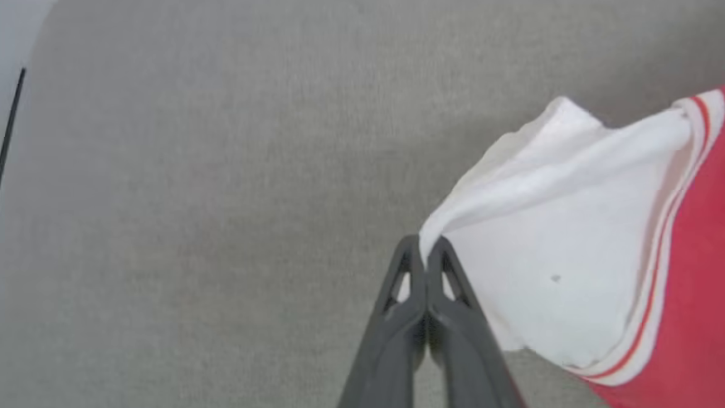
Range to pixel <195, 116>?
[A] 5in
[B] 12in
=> B
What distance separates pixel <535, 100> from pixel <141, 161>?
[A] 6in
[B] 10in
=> B
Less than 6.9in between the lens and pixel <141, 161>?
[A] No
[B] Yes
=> A
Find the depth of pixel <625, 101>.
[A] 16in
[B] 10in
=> B
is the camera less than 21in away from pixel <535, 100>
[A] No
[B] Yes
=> B
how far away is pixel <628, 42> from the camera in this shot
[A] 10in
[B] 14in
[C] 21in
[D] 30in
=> A
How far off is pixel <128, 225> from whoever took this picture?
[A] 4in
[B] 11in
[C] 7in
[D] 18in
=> B
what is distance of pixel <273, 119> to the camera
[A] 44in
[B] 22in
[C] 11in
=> C
